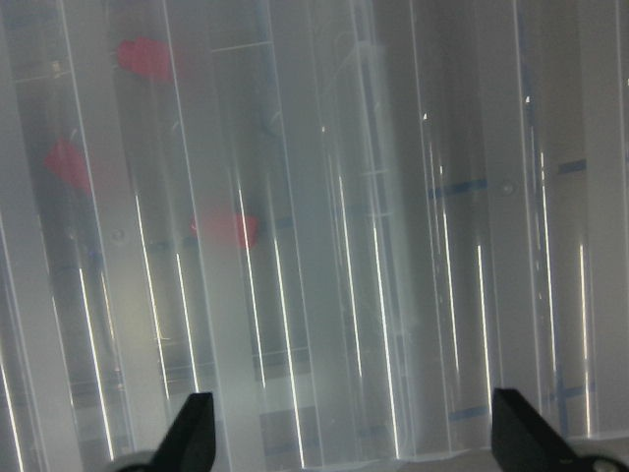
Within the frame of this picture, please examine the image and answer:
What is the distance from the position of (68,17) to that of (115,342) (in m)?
0.32

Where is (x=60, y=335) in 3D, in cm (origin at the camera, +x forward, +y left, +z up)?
(46.3, 26.6, -10.5)

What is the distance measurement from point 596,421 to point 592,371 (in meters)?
0.06

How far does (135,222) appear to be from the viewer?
1.493ft

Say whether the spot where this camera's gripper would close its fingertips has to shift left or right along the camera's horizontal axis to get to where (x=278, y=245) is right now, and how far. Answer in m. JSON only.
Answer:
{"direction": "left", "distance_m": 0.053}

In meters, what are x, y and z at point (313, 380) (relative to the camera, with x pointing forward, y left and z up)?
(0.480, 0.008, -0.155)

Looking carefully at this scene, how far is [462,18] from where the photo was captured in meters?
0.45

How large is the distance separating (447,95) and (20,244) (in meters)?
0.45

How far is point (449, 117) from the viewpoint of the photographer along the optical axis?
1.507 feet

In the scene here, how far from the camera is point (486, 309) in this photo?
0.48 metres

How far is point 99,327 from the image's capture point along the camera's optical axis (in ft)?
1.52

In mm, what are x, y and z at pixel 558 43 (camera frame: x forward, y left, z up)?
(456, -240, 191)

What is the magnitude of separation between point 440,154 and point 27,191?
16.33 inches

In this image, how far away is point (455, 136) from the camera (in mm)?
461

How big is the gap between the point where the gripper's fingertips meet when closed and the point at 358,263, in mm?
314

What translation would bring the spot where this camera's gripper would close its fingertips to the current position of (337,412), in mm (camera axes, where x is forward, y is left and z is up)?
(325, -7, -132)

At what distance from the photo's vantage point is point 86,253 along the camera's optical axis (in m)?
0.46

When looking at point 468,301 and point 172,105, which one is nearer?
point 172,105

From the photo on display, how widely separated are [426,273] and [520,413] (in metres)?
0.35

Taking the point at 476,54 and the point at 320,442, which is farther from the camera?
the point at 320,442

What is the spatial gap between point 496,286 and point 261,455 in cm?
30.8

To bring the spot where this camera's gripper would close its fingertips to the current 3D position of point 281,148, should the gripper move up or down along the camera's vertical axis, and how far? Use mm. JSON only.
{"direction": "up", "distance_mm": 144}

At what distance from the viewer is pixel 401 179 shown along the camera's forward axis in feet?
1.52

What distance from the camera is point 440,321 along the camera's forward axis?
48.0 cm
